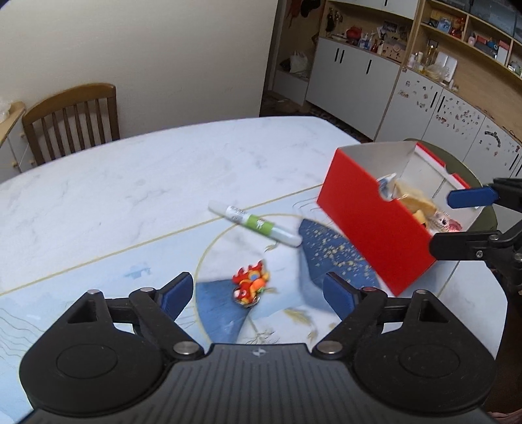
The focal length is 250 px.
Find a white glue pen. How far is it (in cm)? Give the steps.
Position in the image: (232, 214)
Opposite edges: (208, 203), (301, 242)
Size in pixels = √((301 - 208)² + (242 - 203)²) = 101 px
Actual size ≈ 14.4 cm
Distance = focal length × actual size / size in pixels = 250 × 14.4 / 101 = 35.6 cm
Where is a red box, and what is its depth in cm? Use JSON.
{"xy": [383, 230], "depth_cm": 29.1}
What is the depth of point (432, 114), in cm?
143.4
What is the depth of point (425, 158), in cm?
43.1
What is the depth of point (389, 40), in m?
1.620
